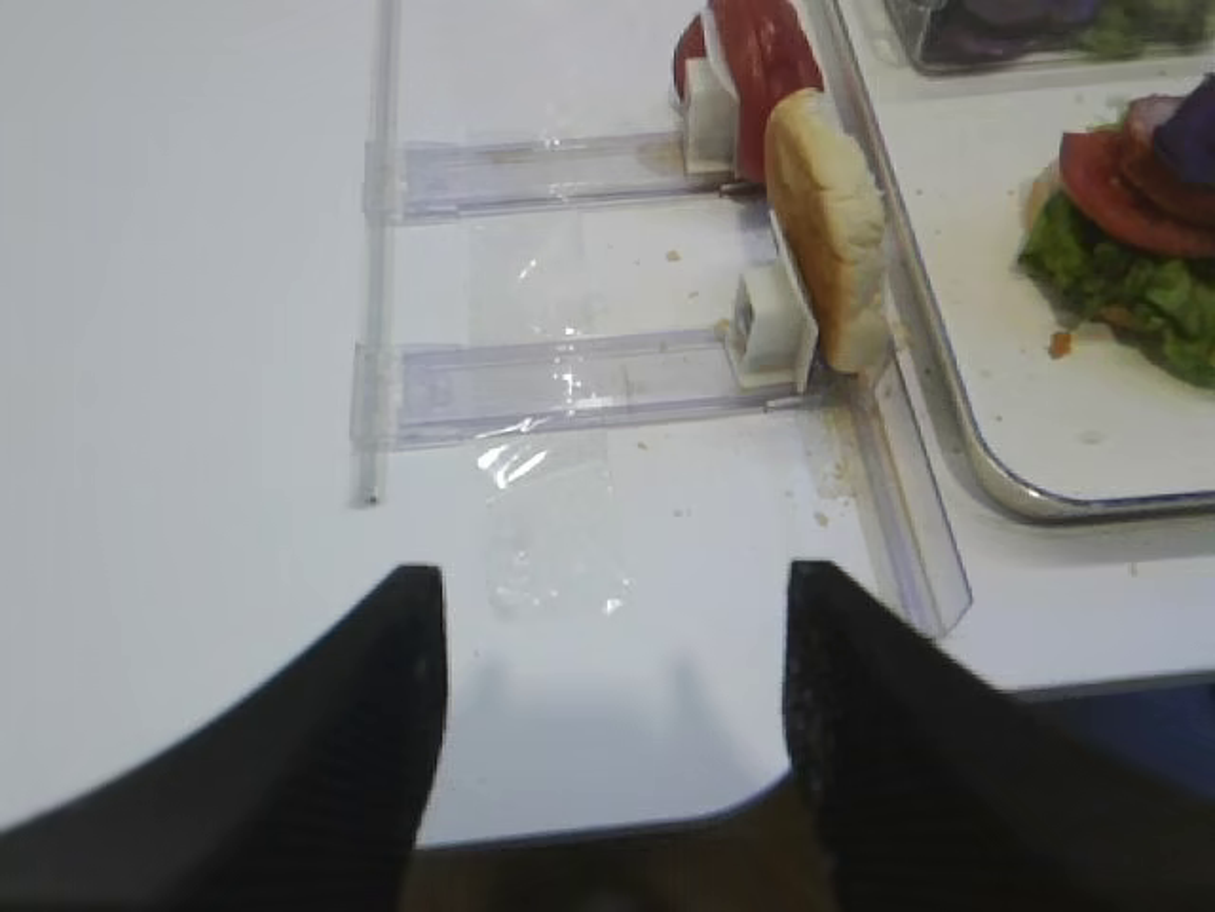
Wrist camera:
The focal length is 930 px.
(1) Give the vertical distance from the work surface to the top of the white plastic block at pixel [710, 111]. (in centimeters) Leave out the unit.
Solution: 4.8
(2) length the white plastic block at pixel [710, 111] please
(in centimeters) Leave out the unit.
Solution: 4.3
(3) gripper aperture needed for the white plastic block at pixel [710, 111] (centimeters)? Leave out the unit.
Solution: 2.1
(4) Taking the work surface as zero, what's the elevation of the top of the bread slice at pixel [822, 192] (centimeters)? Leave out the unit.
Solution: 9.0
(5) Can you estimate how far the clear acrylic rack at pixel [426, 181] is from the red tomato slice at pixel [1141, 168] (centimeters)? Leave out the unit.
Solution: 26.4
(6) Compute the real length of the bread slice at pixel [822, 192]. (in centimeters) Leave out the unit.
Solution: 8.4
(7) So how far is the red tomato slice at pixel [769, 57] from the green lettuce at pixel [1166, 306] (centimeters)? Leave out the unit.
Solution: 16.0
